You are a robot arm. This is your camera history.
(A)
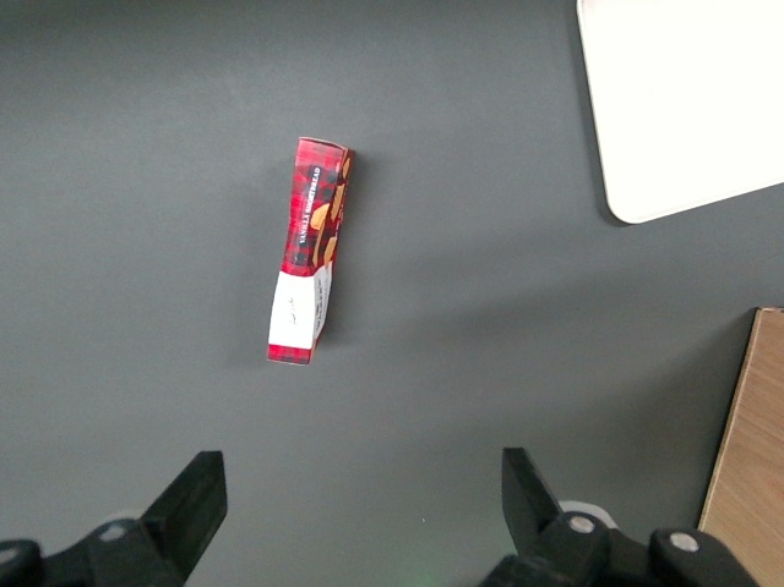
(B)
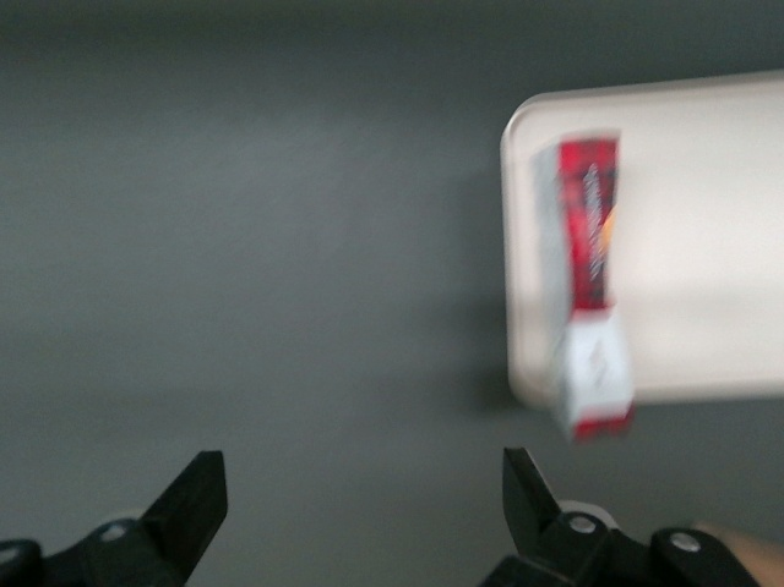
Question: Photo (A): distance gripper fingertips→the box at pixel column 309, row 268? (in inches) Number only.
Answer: 13.3

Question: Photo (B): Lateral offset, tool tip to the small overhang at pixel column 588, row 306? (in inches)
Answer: right: 5.6

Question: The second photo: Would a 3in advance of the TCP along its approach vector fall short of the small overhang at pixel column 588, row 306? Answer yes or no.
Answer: yes

